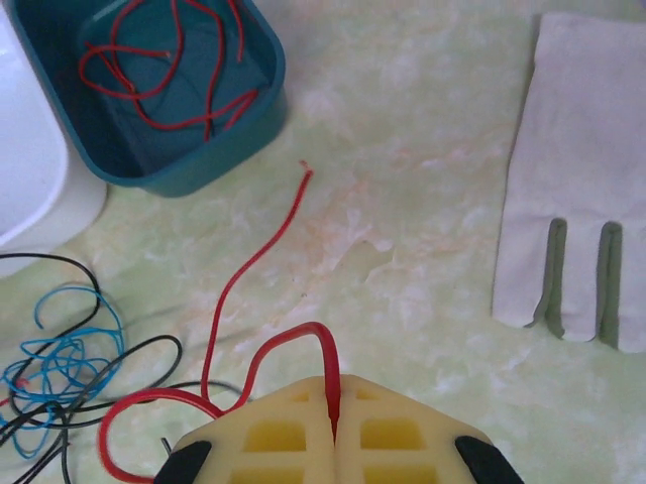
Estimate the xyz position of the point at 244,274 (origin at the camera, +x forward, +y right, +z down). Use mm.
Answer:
(312, -64, 25)

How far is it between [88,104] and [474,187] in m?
0.33

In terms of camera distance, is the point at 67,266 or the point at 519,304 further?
the point at 67,266

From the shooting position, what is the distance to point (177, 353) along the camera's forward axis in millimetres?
306

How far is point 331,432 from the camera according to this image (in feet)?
0.22

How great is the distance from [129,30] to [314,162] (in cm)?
23.1

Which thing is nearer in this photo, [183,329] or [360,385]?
[360,385]

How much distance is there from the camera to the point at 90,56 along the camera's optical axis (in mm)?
369

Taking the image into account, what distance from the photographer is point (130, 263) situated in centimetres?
32.7

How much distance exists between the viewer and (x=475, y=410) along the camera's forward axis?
27.1 centimetres

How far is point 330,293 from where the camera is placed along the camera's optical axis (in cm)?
30.1

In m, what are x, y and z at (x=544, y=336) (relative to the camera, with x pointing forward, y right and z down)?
(0.275, 0.154, 0.066)

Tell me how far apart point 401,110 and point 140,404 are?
0.31 m

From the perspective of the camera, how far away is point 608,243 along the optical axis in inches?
10.73

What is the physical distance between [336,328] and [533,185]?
7.18 inches

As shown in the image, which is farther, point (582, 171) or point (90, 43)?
point (90, 43)

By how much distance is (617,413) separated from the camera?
0.851 feet
